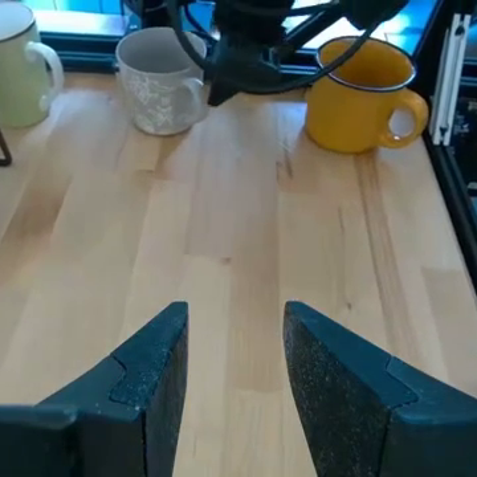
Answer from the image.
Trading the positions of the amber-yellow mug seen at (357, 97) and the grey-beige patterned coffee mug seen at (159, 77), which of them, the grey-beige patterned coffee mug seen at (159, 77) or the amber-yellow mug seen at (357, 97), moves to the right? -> the grey-beige patterned coffee mug
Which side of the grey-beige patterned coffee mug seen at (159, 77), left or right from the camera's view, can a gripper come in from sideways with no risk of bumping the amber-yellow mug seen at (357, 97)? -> left
